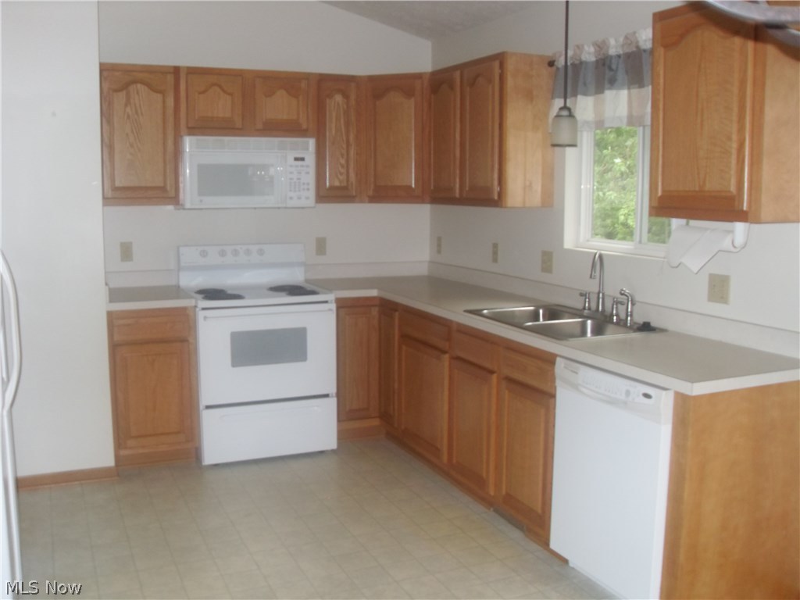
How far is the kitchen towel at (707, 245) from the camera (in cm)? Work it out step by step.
Opposite edges: (667, 245), (746, 245)
True span ≈ 28.4 cm
Span in the image = 746 − 667 = 79 px
Focal length ≈ 790 px
Depth = focal length × true span / span in the image = 790 × 28.4 / 79 = 284.0 cm
